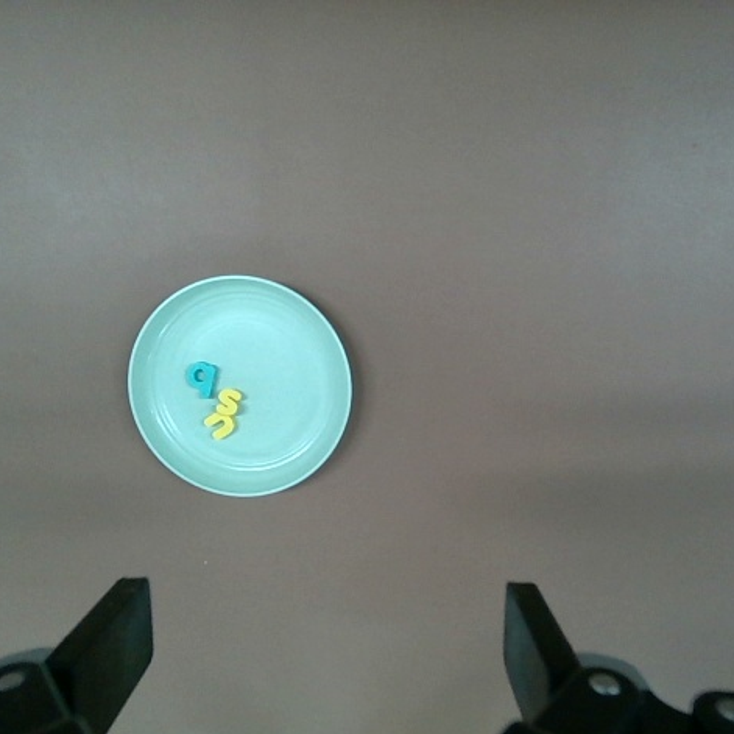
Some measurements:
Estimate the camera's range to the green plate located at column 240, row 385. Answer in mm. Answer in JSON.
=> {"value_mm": 552}
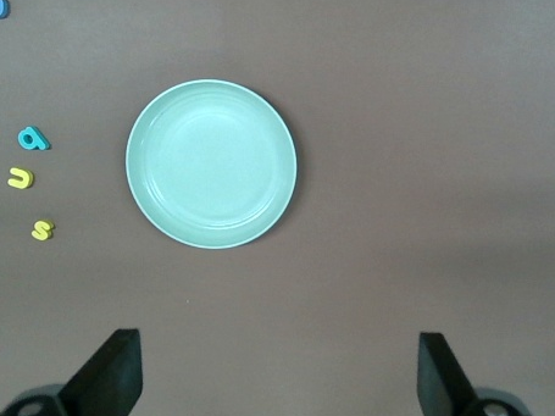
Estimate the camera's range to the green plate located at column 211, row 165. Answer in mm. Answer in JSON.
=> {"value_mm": 567}
